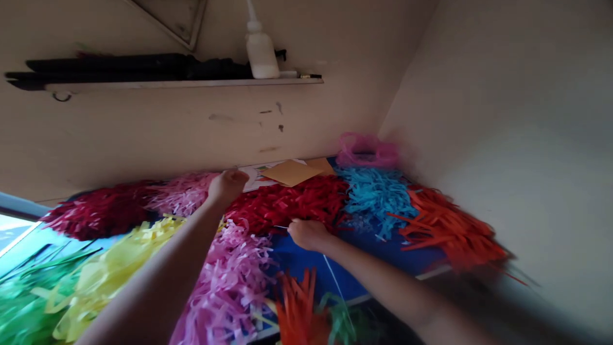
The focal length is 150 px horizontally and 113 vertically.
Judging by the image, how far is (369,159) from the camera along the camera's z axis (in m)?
0.678

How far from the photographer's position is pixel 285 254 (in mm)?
377

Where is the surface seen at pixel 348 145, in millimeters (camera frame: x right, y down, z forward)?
(149, -126, 530)

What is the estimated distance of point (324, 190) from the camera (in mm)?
511

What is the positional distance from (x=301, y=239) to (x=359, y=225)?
0.184 meters

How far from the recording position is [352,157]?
1.834 feet

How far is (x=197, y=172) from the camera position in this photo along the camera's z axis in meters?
0.610

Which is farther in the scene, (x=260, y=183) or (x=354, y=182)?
(x=260, y=183)

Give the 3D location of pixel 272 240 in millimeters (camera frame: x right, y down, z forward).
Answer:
(-89, 241, 415)

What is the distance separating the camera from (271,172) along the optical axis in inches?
24.38

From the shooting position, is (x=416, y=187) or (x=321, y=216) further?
(x=416, y=187)

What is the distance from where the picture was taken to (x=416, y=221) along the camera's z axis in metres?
0.401

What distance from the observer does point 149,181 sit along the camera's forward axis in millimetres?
586

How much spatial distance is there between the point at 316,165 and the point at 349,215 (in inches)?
12.18

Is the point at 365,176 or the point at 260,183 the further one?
the point at 260,183

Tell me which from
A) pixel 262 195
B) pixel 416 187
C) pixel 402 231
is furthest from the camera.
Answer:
pixel 416 187

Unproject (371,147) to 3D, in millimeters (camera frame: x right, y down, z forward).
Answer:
(267, -138, 622)

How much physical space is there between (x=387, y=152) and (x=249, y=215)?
1.886ft

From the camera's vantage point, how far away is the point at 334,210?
45.4cm

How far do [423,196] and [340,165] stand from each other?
12.47 inches

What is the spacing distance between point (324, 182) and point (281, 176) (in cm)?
16.7

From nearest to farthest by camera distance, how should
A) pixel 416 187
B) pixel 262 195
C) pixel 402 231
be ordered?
pixel 402 231, pixel 262 195, pixel 416 187

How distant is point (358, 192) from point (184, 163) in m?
0.619
